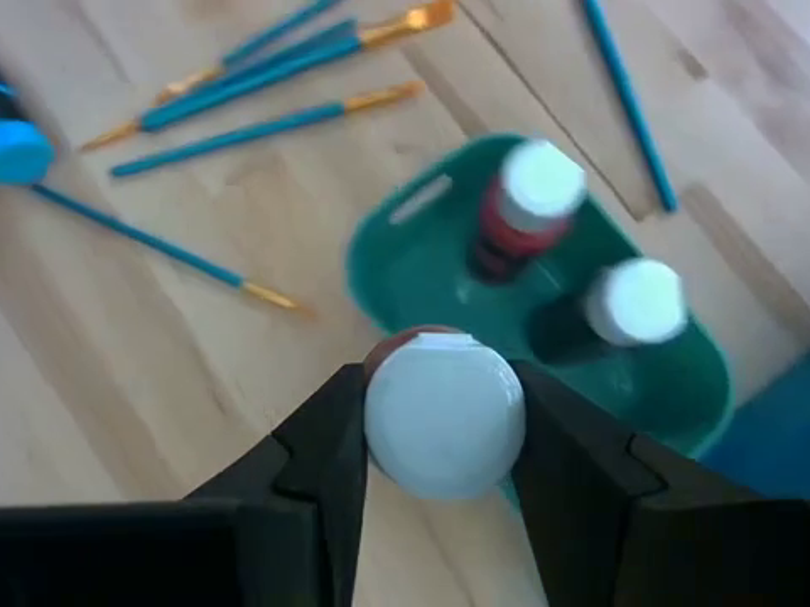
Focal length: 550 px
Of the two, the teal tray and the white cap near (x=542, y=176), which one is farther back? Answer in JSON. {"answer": "teal tray"}
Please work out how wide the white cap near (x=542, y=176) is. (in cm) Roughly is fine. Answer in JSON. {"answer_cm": 3}
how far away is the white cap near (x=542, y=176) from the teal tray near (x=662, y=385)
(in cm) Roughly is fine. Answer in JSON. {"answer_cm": 13}
